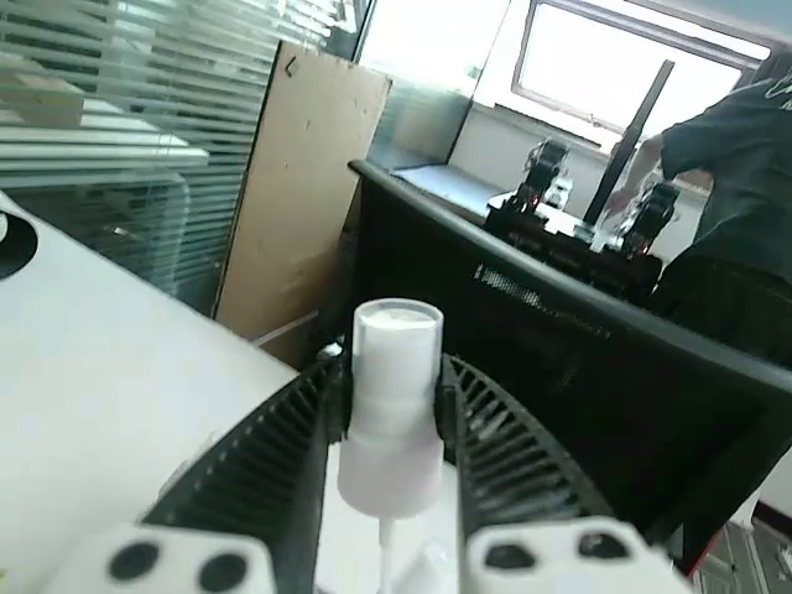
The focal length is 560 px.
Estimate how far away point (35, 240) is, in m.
0.542
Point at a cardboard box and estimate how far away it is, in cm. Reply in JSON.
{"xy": [45, 99], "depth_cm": 77.1}
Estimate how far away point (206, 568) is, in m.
0.072
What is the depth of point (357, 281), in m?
0.622
